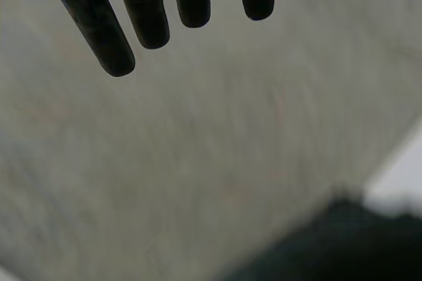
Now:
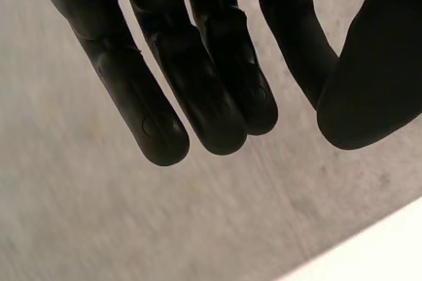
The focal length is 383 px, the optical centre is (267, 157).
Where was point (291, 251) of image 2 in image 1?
[404, 109]
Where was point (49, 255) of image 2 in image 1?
[135, 209]
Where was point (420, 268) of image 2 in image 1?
out of view
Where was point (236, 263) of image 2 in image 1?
[348, 144]
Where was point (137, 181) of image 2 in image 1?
[198, 87]
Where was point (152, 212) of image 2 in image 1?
[230, 118]
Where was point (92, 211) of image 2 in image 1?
[162, 141]
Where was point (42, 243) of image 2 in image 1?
[121, 199]
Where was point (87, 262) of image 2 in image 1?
[181, 202]
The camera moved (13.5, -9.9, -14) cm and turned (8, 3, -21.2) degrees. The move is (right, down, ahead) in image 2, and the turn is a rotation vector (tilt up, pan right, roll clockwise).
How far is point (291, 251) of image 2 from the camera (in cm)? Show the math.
Match in image 1: (404, 109)
Lens distortion: small
Without the rotation = (404, 109) rotated by (-8, -3, 21.2) degrees = (381, 210)
Shift in x = 381 − 291 = 90 px
Pixels from centre = 381 − 267 = 114 px
Depth = (focal length × move right − pixels from centre × move ahead) ÷ shift = (383 × 13.5 − 114 × (-14)) ÷ 90 = (5170.5 − (-1596)) ÷ 90 = 6766.5 ÷ 90 = 75.2 cm
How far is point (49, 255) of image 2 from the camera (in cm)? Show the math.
Match in image 1: (135, 209)
Lens distortion: small
Without the rotation = (135, 209) rotated by (-8, -3, 21.2) degrees = (89, 207)
Shift in y = 207 − 255 = -48 px
Pixels from centre = 207 − 157 = 50 px
Depth = (focal length × move down − pixels from centre × move ahead) ÷ shift = (383 × (-9.9) − 50 × (-14)) ÷ (-48) = (-3791.7 − (-700)) ÷ (-48) = -3091.7 ÷ (-48) = 64.4 cm
